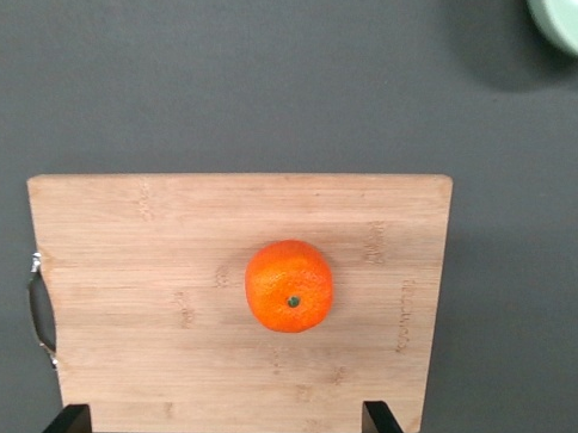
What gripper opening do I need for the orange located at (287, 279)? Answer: 6.3 cm
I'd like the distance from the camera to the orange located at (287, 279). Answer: 32.1 cm
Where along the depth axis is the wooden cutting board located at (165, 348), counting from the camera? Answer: 40.5 cm
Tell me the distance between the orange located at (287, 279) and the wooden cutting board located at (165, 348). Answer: 14.6 cm
